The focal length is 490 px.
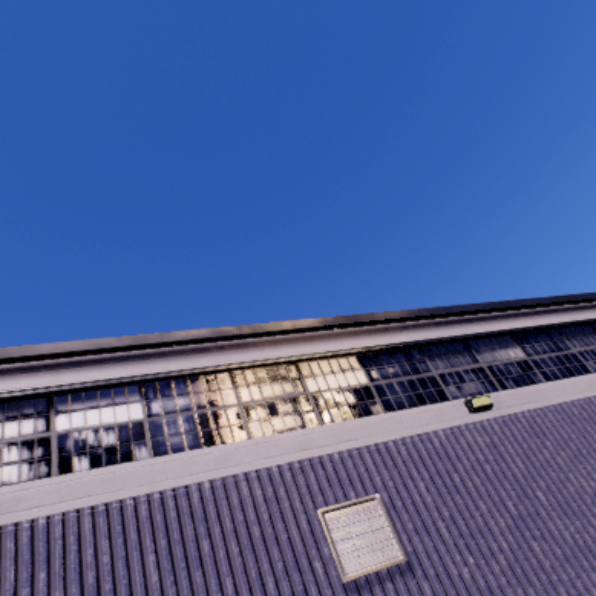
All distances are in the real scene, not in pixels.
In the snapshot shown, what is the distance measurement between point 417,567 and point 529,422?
12.5ft

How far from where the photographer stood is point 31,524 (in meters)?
5.89

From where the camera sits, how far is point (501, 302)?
10999 millimetres

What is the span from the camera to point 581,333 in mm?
11279

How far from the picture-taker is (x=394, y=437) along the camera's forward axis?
7.84 m

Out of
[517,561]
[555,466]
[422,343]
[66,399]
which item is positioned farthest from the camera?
[422,343]

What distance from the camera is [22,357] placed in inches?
297

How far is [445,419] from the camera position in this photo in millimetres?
8340

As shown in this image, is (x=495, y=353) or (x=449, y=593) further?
(x=495, y=353)

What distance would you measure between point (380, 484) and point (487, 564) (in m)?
1.85

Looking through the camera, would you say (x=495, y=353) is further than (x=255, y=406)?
Yes

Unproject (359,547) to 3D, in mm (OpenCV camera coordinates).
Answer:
(847, 3434, 6350)

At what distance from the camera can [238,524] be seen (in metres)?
6.32

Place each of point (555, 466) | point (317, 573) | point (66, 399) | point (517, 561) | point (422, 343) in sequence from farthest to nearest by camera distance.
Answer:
point (422, 343), point (555, 466), point (66, 399), point (517, 561), point (317, 573)

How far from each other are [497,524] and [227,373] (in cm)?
493

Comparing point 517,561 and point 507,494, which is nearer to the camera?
point 517,561

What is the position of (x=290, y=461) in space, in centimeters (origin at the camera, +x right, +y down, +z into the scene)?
(-10, 249, 715)

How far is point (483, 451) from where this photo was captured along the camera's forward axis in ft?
26.2

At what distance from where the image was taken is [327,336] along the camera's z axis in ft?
30.4

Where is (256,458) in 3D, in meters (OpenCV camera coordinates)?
(-0.59, 2.41, 7.09)

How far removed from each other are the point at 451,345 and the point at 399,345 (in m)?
1.28

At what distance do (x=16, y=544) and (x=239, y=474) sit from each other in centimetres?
276

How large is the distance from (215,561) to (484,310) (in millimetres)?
7734
